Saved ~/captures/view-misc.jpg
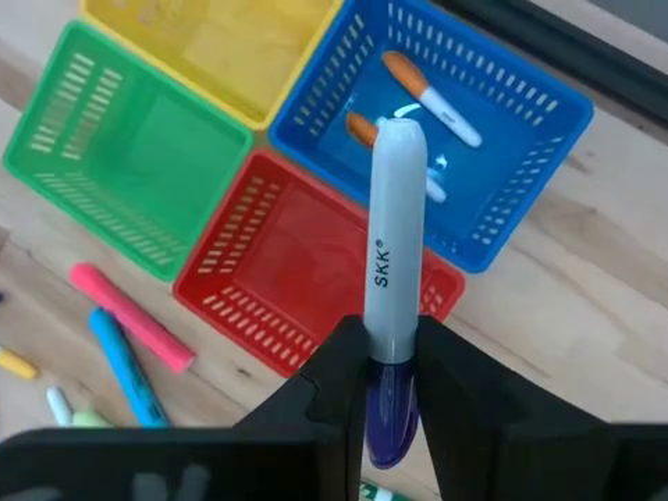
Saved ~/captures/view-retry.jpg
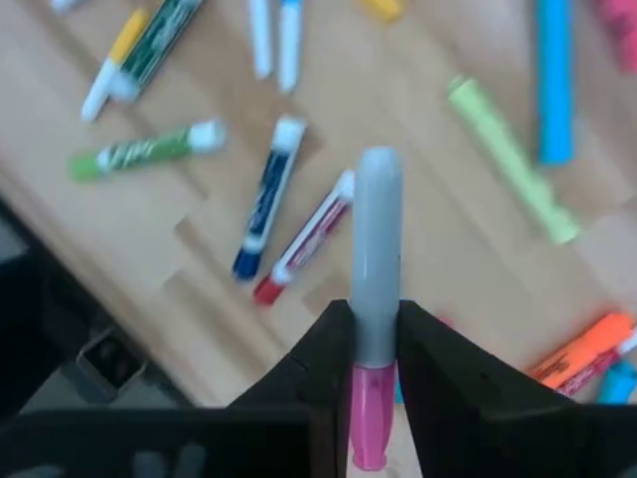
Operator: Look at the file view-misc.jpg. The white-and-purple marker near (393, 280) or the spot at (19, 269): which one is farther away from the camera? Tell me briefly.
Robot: The spot at (19, 269) is further.
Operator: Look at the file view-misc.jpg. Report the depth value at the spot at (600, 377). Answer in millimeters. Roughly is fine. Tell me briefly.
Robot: The depth is 297 millimeters.
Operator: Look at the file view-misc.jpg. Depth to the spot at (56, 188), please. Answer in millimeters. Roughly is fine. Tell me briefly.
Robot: The depth is 318 millimeters.
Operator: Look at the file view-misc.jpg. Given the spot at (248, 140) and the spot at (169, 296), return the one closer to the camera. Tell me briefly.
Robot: The nearer one is the spot at (248, 140).
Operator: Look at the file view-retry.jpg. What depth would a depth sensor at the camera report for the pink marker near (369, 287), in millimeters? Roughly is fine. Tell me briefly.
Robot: I'd say 96 millimeters.
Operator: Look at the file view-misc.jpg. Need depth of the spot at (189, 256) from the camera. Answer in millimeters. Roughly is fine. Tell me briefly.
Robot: That's 287 millimeters.
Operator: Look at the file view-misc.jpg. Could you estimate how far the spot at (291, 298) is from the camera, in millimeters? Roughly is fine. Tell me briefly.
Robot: It's 336 millimeters away.
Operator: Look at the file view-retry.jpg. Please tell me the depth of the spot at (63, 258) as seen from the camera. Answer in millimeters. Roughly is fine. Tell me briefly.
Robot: 359 millimeters or so.
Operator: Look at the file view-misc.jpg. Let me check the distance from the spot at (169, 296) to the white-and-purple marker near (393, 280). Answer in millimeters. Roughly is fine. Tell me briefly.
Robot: It comes to 305 millimeters.
